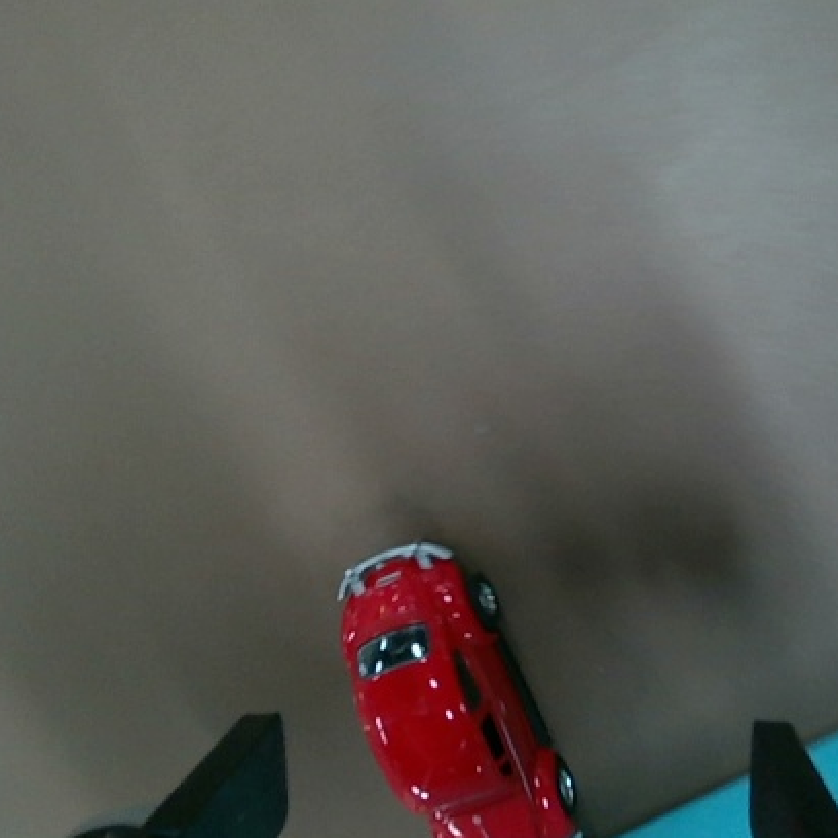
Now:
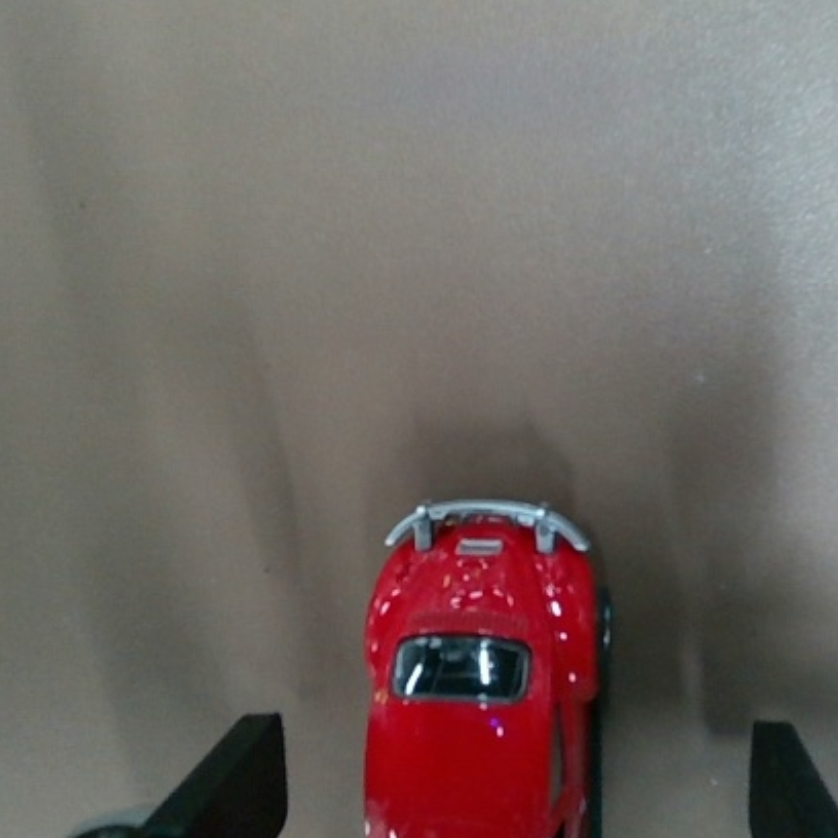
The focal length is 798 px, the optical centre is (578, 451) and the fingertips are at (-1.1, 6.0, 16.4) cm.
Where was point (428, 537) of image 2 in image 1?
[360, 585]
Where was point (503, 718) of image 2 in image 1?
[428, 671]
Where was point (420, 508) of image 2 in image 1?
[349, 570]
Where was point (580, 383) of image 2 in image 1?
[415, 460]
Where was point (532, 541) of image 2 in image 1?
[417, 564]
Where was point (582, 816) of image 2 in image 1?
[504, 707]
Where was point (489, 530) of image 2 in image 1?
[391, 568]
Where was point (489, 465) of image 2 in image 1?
[382, 526]
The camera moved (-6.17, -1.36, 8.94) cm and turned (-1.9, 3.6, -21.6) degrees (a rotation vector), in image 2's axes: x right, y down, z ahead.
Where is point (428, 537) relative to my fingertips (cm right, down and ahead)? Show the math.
Same point in image 1: (360, 585)
Lens distortion: small
Corrected for the turn = (360, 585) rotated by (1.9, -3.6, 21.6) degrees = (277, 461)
Disparity in x = 277 - 428 = -151 px
Pixels from centre = 277 - 578 = -301 px
Depth = (focal length · move right - pixels from centre · move ahead) / disparity = (798 · (-6.17) - (-301) · 8.94) / (-151) = (-4923.66 - (-2690.94)) / (-151) = -2232.72 / (-151) = 14.8 cm
Right of the camera = (x - centre x) · depth / focal length = (428 - 578) · 14.8 / 798 = -2.8 cm
Down from the camera = (y - centre y) · depth / focal length = (537 - 451) · 14.8 / 798 = 1.6 cm
Offset = (right, down, depth) - fingertips = (-2.8, 1.6, 14.8) - (-1.1, 6.0, 16.4) = (-1.7, -4.4, -1.6) cm
Between the fingers? no
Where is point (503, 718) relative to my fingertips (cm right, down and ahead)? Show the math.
Same point in image 1: (428, 671)
Lens distortion: small
Corrected for the turn = (428, 671) rotated by (1.9, -3.6, 21.6) degrees = (311, 566)
Disparity in x = 311 - 503 = -192 px
Pixels from centre = 311 - 578 = -267 px
Depth = (focal length · move right - pixels from centre · move ahead) / disparity = (798 · (-6.17) - (-267) · 8.94) / (-192) = (-4923.66 - (-2386.98)) / (-192) = -2536.68 / (-192) = 13.2 cm
Right of the camera = (x - centre x) · depth / focal length = (503 - 578) · 13.2 / 798 = -1.2 cm
Down from the camera = (y - centre y) · depth / focal length = (718 - 451) · 13.2 / 798 = 4.4 cm
Offset = (right, down, depth) - fingertips = (-1.2, 4.4, 13.2) - (-1.1, 6.0, 16.4) = (-0.1, -1.6, -3.2) cm
Between the fingers? no
